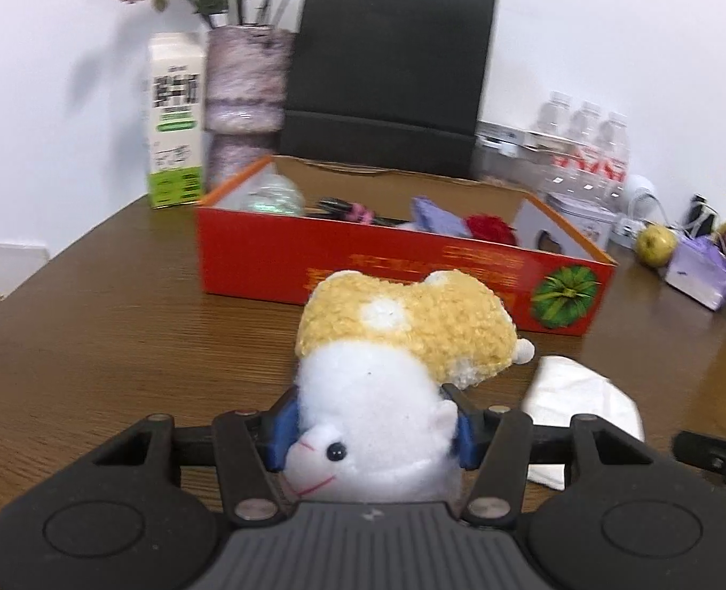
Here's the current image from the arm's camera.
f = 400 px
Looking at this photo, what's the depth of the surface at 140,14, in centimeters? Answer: Maybe 46.9 cm.
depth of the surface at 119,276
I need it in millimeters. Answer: 308 mm.
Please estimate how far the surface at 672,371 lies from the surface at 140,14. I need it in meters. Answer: Somewhere around 0.876 m.
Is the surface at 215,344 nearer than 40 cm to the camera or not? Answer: Yes
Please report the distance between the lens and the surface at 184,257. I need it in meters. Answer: Roughly 0.354 m from the viewpoint.
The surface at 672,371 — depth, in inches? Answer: 10.8 in.
